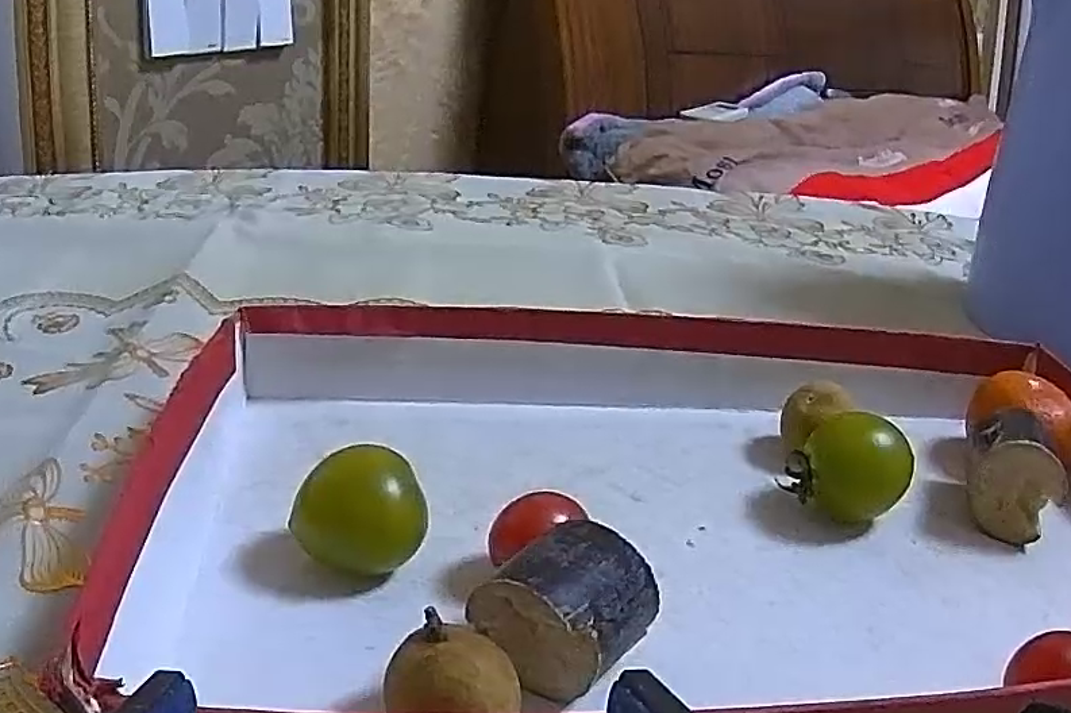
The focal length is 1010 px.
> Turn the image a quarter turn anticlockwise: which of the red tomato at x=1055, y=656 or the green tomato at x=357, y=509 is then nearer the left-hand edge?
The green tomato
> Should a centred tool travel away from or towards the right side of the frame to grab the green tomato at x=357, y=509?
Away from
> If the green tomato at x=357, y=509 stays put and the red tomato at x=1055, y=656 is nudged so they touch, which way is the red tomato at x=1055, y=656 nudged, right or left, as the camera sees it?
Left
